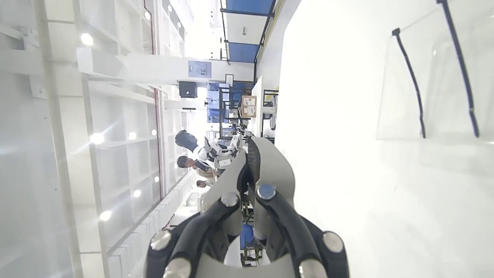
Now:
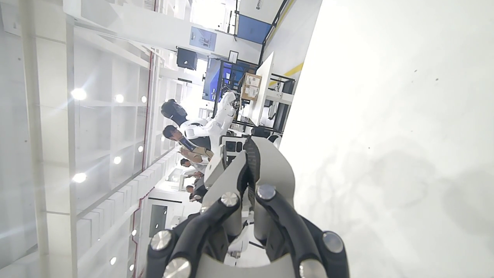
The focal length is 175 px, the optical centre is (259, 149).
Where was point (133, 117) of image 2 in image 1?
[146, 151]
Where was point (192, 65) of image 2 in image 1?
[193, 93]
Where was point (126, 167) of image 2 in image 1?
[145, 199]
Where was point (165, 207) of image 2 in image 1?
hidden
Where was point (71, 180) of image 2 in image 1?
[99, 219]
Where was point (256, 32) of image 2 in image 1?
[246, 54]
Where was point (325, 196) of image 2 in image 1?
[304, 182]
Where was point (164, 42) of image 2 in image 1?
[165, 79]
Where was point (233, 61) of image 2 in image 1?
[230, 82]
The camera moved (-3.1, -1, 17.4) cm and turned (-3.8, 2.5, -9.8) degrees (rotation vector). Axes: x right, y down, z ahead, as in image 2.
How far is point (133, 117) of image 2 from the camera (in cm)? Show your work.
In image 1: (146, 151)
Lens distortion: small
Corrected for the turn = (146, 151) rotated by (3.8, -2.5, 9.8) degrees = (137, 119)
Shift in x = 137 - 133 = 4 px, too small to triangulate
Estimated depth ≈ 444.2 cm
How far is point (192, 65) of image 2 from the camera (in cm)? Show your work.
In image 1: (193, 93)
Lens distortion: small
Corrected for the turn = (193, 93) rotated by (3.8, -2.5, 9.8) degrees = (194, 67)
Shift in x = 194 - 192 = 2 px, too small to triangulate
Estimated depth ≈ 371.9 cm
